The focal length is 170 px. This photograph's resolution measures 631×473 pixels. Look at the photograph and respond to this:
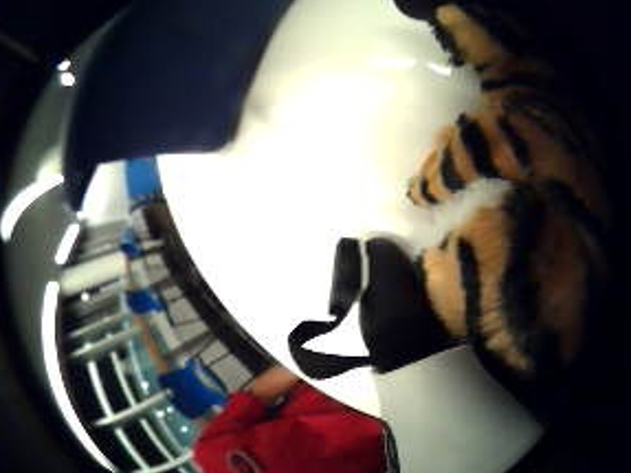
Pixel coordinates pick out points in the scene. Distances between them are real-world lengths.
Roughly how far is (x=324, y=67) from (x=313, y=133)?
39 mm

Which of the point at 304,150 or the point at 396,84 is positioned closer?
the point at 396,84

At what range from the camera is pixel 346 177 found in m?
0.08

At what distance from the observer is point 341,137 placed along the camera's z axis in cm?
7.6

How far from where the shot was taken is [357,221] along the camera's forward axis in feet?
0.28

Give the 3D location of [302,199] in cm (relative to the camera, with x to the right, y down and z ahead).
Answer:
(-0.7, -2.1, 9.5)

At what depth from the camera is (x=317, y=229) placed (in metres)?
0.10

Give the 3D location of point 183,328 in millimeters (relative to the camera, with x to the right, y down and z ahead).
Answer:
(-1361, 1060, 1373)

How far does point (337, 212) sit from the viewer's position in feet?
0.29

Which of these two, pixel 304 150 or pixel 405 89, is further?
pixel 304 150

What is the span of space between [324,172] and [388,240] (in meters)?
0.05

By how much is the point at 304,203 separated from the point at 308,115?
0.161 feet

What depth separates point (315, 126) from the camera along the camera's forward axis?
0.258 feet

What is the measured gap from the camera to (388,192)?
2.96 inches

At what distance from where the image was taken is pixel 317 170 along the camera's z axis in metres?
0.09

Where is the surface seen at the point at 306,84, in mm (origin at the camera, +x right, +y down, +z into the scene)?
(-2, -83, 72)

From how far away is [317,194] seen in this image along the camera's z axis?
0.296 feet

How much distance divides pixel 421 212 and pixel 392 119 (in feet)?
0.14
